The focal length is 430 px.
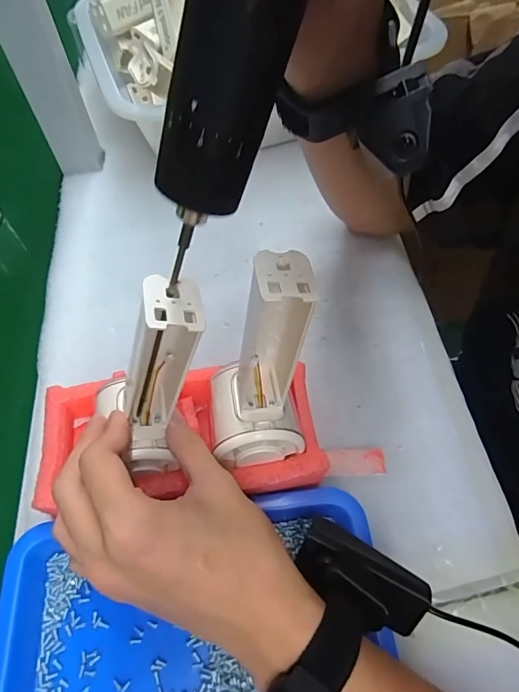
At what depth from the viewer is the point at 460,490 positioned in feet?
0.98

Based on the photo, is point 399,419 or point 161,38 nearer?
point 399,419

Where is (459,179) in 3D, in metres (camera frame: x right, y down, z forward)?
(0.144, -0.119, 0.315)

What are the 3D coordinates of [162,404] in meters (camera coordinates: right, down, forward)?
(-0.059, 0.036, 0.264)

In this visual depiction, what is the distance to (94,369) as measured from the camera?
14.03 inches

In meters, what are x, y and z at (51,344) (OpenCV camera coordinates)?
(-0.175, 0.000, 0.367)

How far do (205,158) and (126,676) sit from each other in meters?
0.28

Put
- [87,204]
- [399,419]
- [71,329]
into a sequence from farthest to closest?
1. [87,204]
2. [71,329]
3. [399,419]

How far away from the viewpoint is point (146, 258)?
42.8 centimetres

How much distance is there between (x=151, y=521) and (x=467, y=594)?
211 mm

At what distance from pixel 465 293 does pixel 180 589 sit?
0.32 metres

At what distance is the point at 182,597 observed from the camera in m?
0.19

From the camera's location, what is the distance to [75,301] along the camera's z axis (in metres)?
0.39

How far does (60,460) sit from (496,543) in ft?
0.95

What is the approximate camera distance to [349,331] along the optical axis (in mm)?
370

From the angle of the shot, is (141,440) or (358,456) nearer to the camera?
(141,440)

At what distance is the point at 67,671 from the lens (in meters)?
0.25

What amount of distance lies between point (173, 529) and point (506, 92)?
313mm

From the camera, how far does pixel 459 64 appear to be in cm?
30.6

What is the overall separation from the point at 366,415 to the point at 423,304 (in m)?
0.12

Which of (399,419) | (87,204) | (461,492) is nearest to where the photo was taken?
(461,492)

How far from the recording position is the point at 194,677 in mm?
243

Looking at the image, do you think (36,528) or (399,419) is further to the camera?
(399,419)
